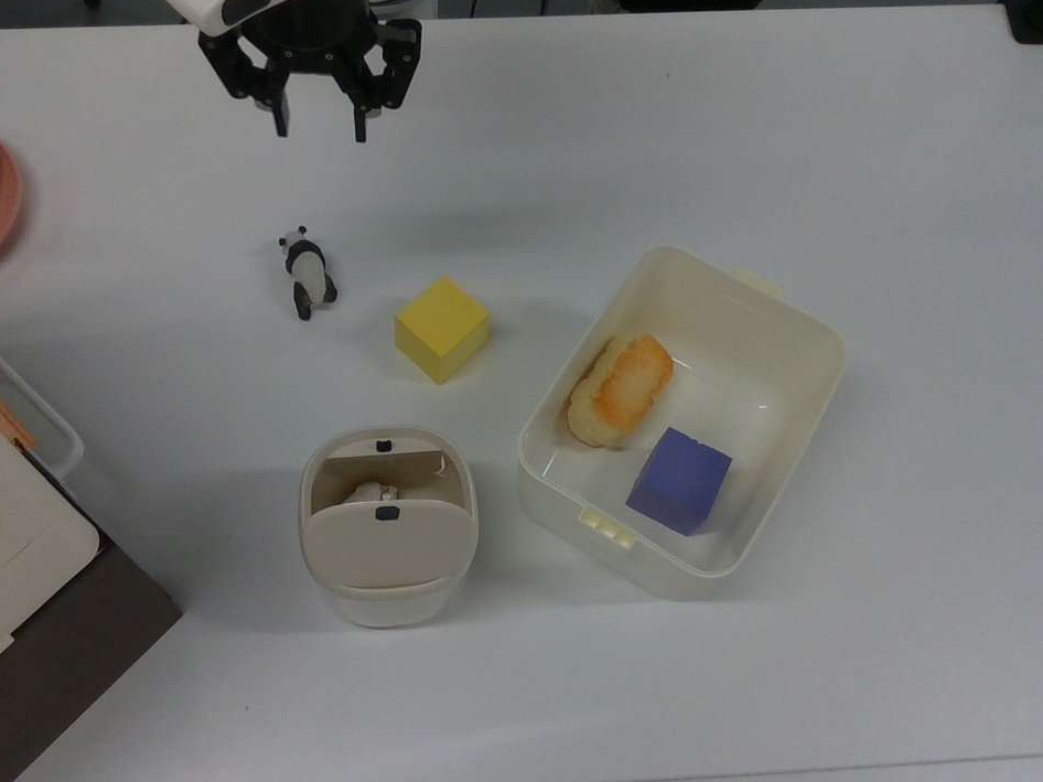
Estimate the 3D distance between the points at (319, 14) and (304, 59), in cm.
7.4
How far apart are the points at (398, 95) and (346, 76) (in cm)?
4.1
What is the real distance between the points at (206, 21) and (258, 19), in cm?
7.6
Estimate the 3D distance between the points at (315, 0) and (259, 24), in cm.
4.8
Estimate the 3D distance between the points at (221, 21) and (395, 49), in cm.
14.7
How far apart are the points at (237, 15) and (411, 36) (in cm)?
14.1
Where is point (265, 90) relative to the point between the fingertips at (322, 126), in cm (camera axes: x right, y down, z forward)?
-3.2, -1.0, -5.4
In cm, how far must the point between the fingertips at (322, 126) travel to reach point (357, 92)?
6.5
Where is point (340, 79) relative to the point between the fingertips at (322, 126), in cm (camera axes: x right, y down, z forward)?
2.1, -1.0, -7.6
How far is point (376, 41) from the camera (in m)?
0.62
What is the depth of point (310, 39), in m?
0.58
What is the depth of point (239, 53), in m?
0.66
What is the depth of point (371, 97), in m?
0.67
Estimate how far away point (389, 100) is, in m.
0.66
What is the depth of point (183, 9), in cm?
50.5
